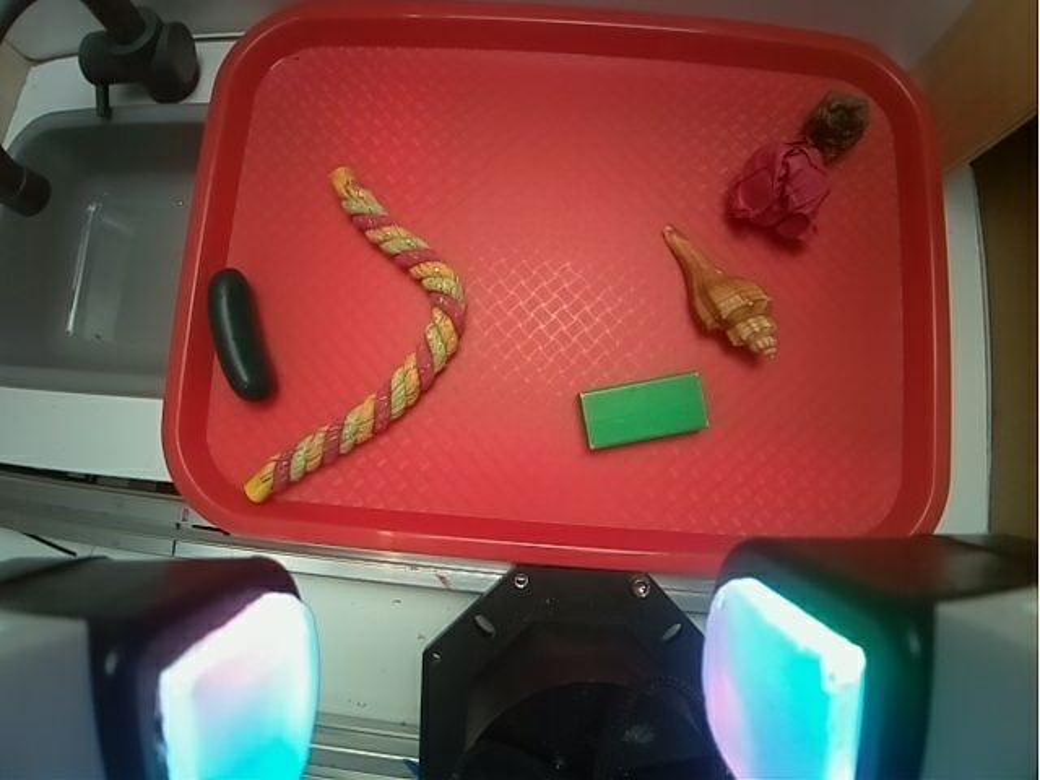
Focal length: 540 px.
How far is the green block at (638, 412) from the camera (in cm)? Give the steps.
Physical size ≈ 6.2 cm
Edges: (584, 422), (704, 400)
Size in pixels = √((704 − 584)² + (422 − 400)²) = 122 px
Distance = focal length × physical size ÷ size in pixels = 540 × 6.2 ÷ 122 = 27.4 cm
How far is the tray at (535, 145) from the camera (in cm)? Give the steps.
Physical size ≈ 40.8 cm
Edges: (185, 258), (945, 316)
Size in pixels = √((945 − 185)² + (316 − 258)²) = 762 px
Distance = focal length × physical size ÷ size in pixels = 540 × 40.8 ÷ 762 = 28.9 cm
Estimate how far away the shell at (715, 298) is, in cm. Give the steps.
Physical size ≈ 2.7 cm
Edges: (699, 323), (730, 277)
Size in pixels = √((730 − 699)² + (323 − 277)²) = 55 px
Distance = focal length × physical size ÷ size in pixels = 540 × 2.7 ÷ 55 = 26.5 cm
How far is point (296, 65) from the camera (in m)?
0.30
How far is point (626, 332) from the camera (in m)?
0.28
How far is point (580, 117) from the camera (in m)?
0.30
